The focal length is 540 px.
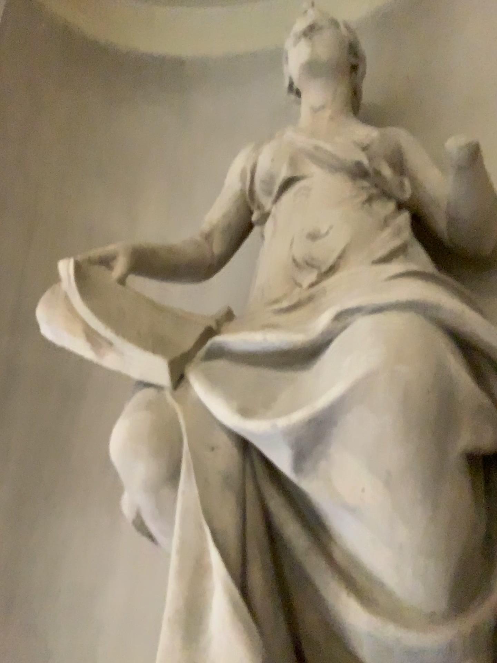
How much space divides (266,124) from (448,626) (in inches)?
112

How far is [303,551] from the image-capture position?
1.17 meters

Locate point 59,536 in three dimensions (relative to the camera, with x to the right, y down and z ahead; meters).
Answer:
(-0.81, 0.88, 2.32)

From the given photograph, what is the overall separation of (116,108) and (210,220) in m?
1.42

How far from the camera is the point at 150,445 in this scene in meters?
1.31

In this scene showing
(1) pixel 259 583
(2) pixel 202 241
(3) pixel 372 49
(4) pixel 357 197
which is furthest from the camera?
(3) pixel 372 49

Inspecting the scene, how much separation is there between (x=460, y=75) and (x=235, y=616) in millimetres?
2625

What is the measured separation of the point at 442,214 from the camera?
6.88 ft

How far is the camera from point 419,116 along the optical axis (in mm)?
2760

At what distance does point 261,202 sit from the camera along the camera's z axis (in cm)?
225

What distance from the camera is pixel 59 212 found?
2854mm

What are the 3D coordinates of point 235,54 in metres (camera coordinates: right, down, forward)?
(-0.09, -1.77, 3.50)

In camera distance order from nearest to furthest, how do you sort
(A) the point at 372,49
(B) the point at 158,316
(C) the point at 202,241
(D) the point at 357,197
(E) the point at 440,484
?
(E) the point at 440,484, (B) the point at 158,316, (D) the point at 357,197, (C) the point at 202,241, (A) the point at 372,49

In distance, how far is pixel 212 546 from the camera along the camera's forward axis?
1157 mm

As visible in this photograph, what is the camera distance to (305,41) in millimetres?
2402

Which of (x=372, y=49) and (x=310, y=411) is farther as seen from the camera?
(x=372, y=49)

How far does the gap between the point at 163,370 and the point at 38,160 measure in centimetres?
197

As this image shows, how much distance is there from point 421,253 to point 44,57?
8.19 feet

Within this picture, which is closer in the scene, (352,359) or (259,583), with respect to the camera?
(352,359)

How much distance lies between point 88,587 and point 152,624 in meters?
0.31

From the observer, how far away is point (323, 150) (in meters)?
2.07

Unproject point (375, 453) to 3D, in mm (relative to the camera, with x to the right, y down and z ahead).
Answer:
(239, 234, 1032)

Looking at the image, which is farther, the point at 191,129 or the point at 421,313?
the point at 191,129
